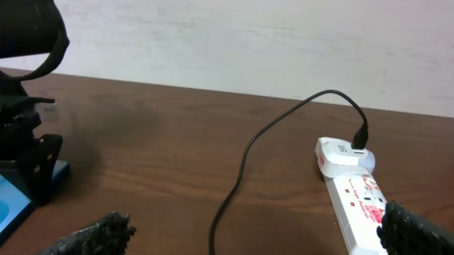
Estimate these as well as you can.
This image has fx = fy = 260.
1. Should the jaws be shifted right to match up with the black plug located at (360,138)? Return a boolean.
true
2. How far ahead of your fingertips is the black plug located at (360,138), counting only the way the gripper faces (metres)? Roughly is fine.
0.27 metres forward.
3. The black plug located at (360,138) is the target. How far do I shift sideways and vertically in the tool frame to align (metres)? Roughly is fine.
0.16 metres right and 0.08 metres down.
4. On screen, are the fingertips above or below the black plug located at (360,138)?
Below.
